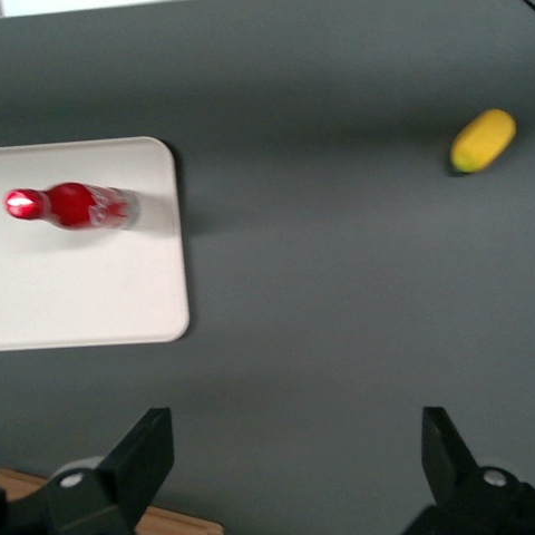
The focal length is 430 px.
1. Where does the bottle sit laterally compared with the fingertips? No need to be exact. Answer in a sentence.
Centering the tool tip on the bottle calls for a sideways translation of 240 mm to the left.
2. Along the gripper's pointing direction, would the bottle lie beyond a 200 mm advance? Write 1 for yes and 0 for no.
1
